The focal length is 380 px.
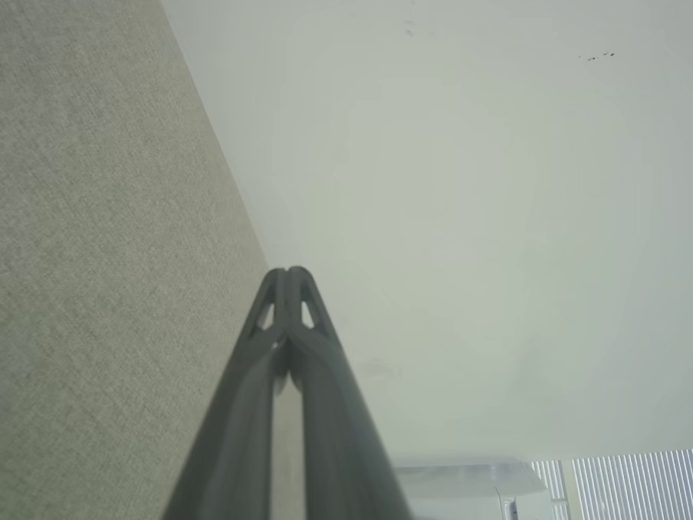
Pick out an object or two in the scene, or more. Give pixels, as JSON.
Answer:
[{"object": "white appliance", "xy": [476, 498]}]

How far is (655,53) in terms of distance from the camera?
22.09 inches

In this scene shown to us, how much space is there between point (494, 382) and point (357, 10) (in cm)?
89.7

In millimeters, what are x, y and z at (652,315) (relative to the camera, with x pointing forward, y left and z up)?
(885, -671, -122)

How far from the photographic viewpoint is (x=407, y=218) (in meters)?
0.71

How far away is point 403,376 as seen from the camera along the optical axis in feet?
3.23

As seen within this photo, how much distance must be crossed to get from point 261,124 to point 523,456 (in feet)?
4.03

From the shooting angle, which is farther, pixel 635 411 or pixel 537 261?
pixel 635 411

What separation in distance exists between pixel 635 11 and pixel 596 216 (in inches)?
13.07

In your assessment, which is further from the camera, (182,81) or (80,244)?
(182,81)

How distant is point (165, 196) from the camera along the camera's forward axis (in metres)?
0.26

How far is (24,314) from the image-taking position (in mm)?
143

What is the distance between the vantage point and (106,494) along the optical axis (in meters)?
0.18

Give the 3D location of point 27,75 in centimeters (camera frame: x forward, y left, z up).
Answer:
(15.8, 15.3, 8.9)

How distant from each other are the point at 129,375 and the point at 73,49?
0.19m

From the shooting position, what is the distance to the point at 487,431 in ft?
3.76

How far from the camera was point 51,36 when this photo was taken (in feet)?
0.58

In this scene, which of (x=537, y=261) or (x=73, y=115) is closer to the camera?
(x=73, y=115)
